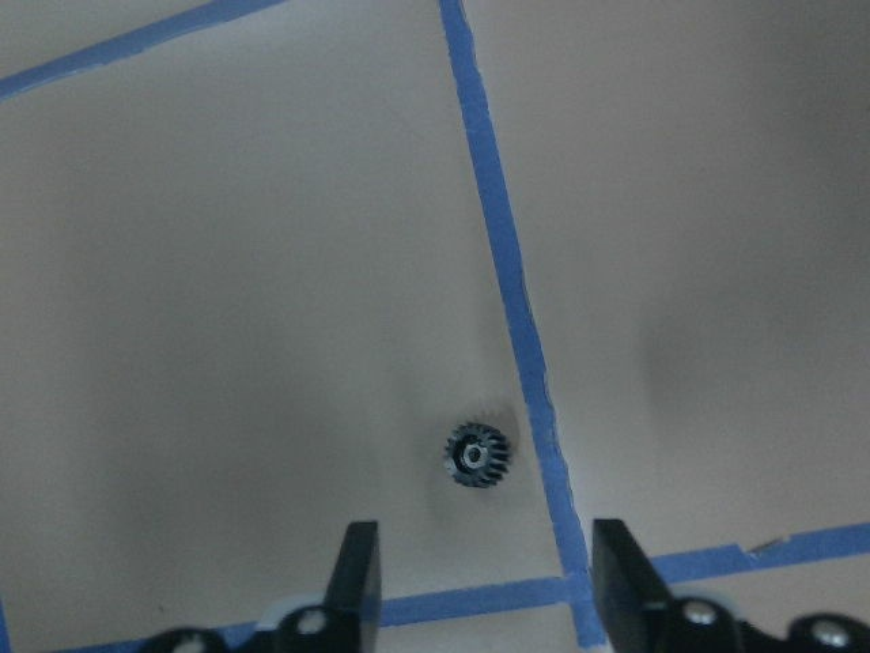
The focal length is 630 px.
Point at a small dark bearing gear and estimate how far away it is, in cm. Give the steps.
Pixel: (479, 449)
Edge pixels: (445, 455), (509, 455)
Span in pixels = 509 - 445 = 64 px
Actual span ≈ 2.3 cm
Distance from the camera = focal length · actual span / span in pixels = 630 · 2.3 / 64 = 22.6 cm
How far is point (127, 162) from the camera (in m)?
0.254
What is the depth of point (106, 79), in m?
0.256
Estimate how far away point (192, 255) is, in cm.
24.9
